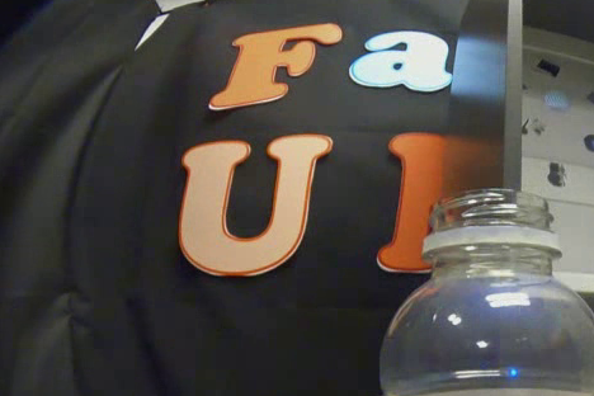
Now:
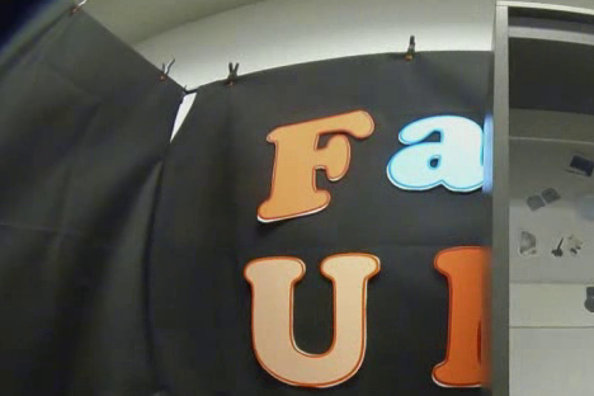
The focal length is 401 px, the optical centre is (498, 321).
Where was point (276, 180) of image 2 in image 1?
[234, 76]
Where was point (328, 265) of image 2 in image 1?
[275, 146]
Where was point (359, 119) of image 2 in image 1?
[328, 30]
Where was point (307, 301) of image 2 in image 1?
[247, 182]
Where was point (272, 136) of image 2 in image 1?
[238, 41]
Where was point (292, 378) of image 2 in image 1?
[217, 268]
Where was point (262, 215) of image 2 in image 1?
[214, 104]
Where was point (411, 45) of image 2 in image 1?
out of view
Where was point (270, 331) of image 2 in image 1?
[201, 216]
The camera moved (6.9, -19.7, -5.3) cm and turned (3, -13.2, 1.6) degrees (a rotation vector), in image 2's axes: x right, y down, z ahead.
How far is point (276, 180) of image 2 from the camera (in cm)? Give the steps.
Match in image 1: (234, 76)
Lens distortion: too large to triangulate
Estimated depth ≈ 77.9 cm
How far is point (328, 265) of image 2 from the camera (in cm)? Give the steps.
Match in image 1: (275, 146)
Lens distortion: too large to triangulate
Estimated depth ≈ 75.7 cm
